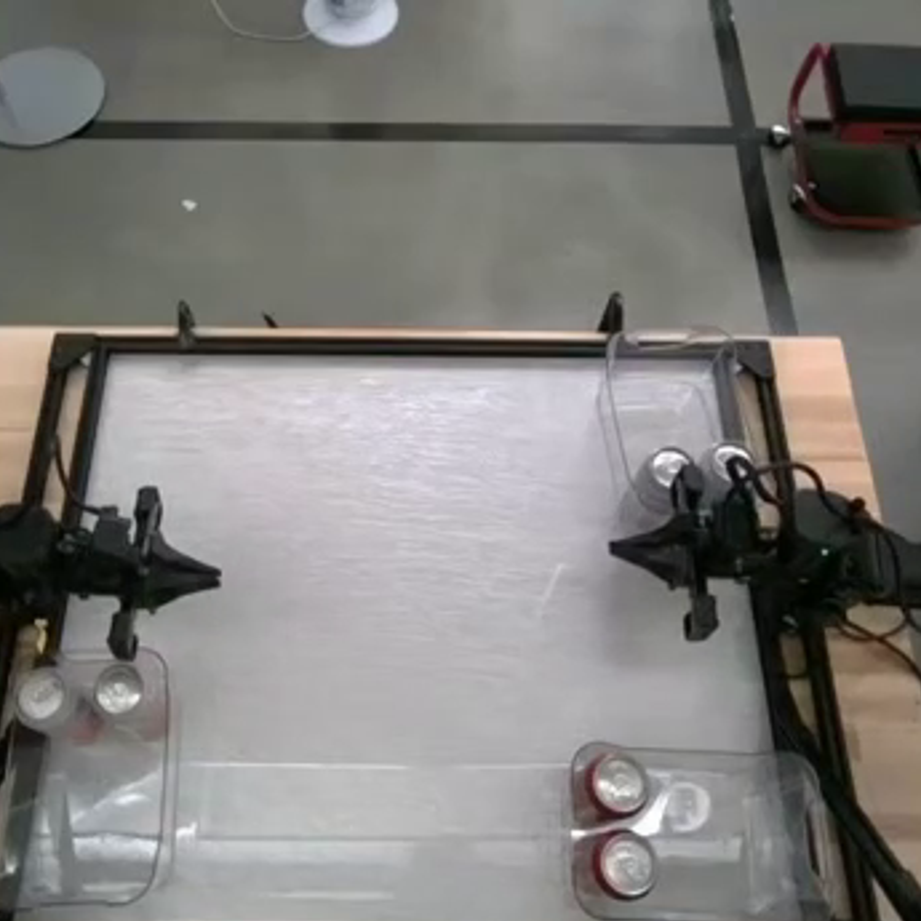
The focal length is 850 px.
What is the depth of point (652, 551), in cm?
87.3
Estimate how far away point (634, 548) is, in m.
0.88
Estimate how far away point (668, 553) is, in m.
0.87
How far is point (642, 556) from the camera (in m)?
0.88
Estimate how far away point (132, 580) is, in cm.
86.4
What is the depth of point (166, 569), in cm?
90.3
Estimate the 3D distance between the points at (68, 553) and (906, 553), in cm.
84.8
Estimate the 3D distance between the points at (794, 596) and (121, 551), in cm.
70.3
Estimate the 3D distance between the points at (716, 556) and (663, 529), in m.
0.06
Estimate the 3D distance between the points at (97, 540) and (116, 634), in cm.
9.3
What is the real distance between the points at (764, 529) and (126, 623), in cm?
64.7
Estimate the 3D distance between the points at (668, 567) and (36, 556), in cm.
63.0
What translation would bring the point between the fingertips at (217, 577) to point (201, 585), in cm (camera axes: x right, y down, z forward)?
-1.5, 0.7, -0.9
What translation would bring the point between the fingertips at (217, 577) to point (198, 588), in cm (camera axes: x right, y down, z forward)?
-1.9, 1.1, -0.5
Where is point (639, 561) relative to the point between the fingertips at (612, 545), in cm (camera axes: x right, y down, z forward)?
2.8, 1.7, 0.0
